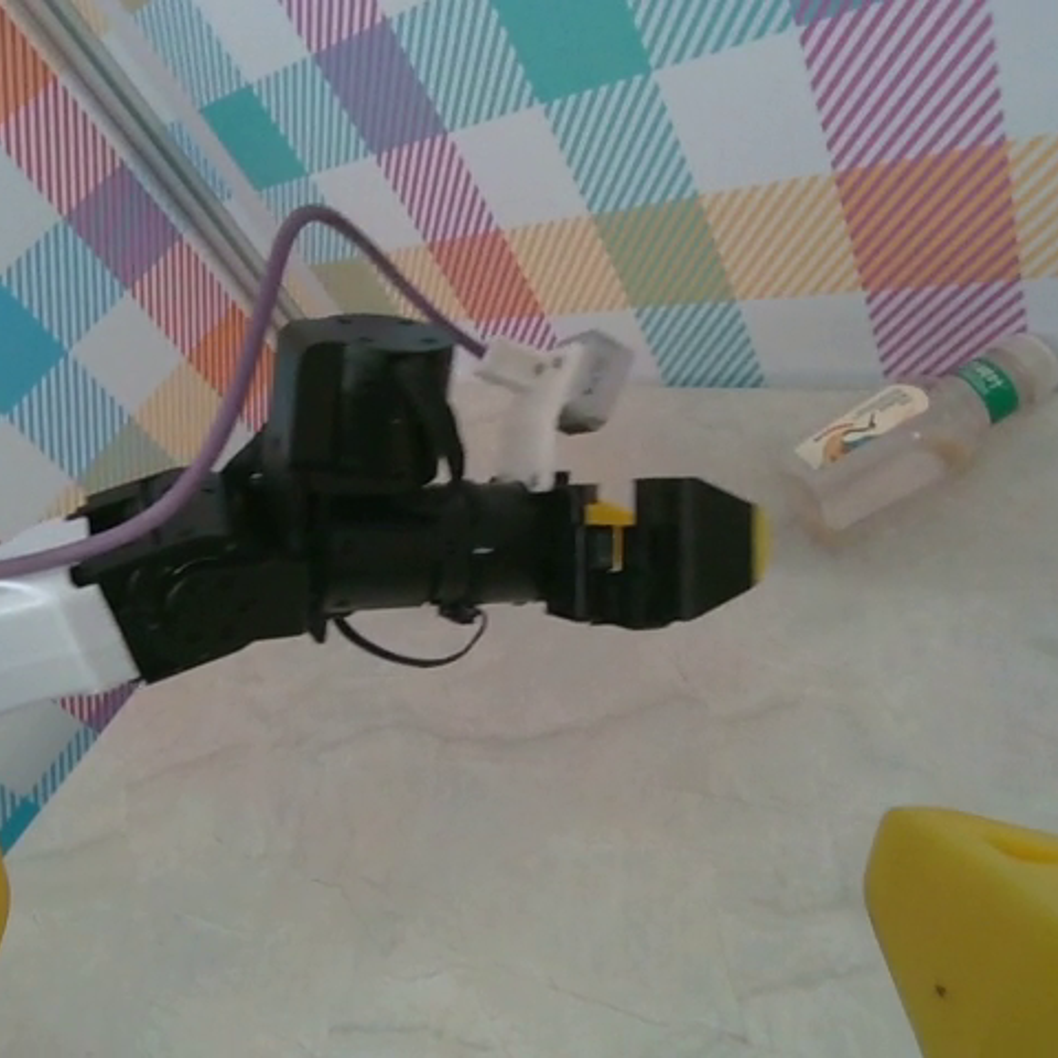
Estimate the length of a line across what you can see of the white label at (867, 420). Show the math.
True span ≈ 7.7 cm
Edges: (802, 457), (921, 390)
Apparent span = √((921 − 802)² + (457 − 390)²) = 137 px
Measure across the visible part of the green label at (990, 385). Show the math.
True span ≈ 3.7 cm
Edges: (972, 362), (1011, 412)
Apparent span = √((1011 − 972)² + (412 − 362)²) = 63 px
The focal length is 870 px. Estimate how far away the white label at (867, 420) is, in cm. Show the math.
Depth = focal length × true span / apparent span = 870 × 7.7 / 137 = 48.9 cm
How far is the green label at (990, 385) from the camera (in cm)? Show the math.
Depth = focal length × true span / apparent span = 870 × 3.7 / 63 = 51.1 cm
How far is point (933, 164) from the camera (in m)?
0.47
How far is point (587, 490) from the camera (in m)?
0.37
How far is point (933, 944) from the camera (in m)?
0.08
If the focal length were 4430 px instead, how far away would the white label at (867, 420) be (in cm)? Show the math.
Depth = focal length × true span / apparent span = 4430 × 7.7 / 137 = 249.0 cm
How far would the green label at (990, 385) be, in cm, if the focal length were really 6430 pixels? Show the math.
Depth = focal length × true span / apparent span = 6430 × 3.7 / 63 = 377.6 cm
